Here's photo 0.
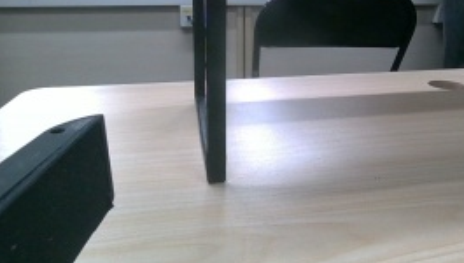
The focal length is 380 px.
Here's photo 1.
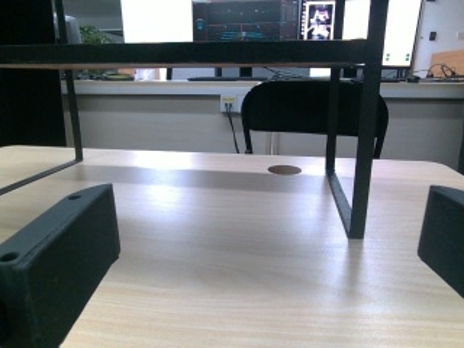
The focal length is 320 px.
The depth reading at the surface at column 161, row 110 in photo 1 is 141.7 cm.
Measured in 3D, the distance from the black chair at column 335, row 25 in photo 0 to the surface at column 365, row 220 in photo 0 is 70.7 cm.
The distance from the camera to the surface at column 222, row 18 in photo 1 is 180.5 cm.
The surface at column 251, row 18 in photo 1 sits 177.6 cm from the camera.
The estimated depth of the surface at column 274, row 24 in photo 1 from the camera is 175.9 cm.
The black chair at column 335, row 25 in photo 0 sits 85.1 cm from the camera.
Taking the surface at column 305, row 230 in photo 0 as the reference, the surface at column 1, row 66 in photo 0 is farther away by 105.1 cm.
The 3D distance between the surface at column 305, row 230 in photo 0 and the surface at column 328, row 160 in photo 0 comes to 9.9 cm.
